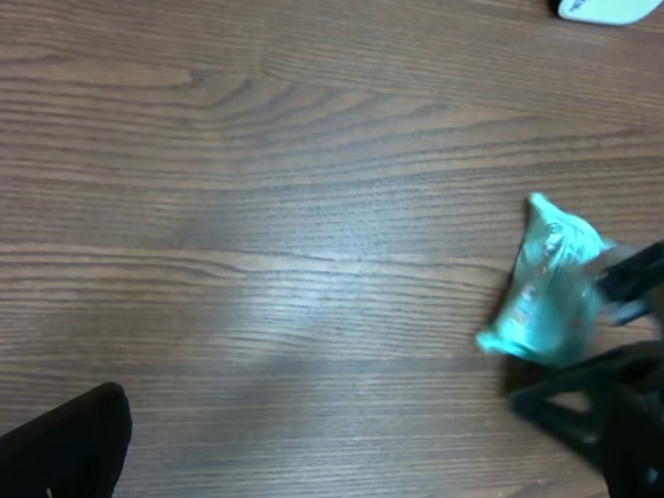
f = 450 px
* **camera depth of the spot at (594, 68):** 14.6 in
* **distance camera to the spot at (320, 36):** 12.9 in
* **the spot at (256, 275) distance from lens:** 11.7 in
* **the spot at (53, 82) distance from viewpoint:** 11.4 in
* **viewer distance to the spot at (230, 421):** 11.2 in
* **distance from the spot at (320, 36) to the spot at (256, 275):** 7.1 in
